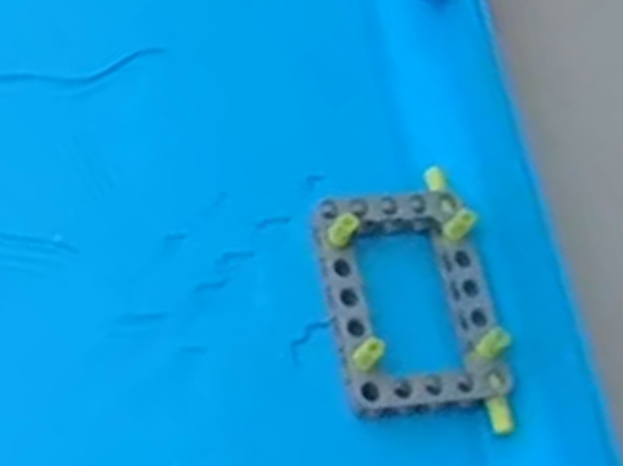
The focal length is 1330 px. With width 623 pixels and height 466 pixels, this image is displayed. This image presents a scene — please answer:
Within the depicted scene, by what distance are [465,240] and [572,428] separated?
7.2cm

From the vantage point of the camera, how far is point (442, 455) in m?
0.405

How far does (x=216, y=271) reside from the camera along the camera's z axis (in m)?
0.418

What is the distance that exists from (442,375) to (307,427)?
0.044 meters

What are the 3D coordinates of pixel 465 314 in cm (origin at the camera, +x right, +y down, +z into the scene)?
(4.8, 2.5, 42.1)

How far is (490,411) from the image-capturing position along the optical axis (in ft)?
1.343

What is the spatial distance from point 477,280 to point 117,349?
114 millimetres

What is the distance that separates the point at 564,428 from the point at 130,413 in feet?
0.412

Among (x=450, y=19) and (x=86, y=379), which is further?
(x=450, y=19)

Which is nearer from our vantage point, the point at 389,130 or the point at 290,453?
the point at 290,453

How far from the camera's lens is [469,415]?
16.12 inches

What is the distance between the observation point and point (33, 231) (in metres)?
0.406

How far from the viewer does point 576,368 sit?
1.290 feet

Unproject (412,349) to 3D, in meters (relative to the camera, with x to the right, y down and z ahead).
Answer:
(0.031, 0.035, 0.412)

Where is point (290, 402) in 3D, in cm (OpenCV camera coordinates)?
(-0.6, 5.1, 40.3)

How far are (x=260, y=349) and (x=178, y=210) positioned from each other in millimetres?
54

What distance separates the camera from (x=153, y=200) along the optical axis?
1.391 ft

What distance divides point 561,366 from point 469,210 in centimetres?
6.0

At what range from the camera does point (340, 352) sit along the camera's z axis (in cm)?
40.5

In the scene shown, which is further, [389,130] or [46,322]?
[389,130]

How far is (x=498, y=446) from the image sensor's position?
408 millimetres
